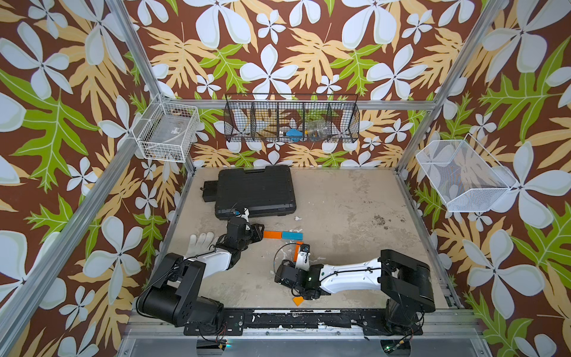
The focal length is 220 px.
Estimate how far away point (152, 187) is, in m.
0.912
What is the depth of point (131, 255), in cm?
78.0
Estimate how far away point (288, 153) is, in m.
1.197
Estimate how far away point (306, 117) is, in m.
0.991
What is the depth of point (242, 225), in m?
0.728
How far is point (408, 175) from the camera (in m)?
1.214
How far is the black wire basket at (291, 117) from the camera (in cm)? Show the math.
Actual size ~ 21.0 cm
Opposite edges: (291, 93), (291, 141)
Apparent size = 141 - 93 = 48 px
Distance = focal length * actual size / apparent size = 220 * 21.0 / 48 = 96.2 cm
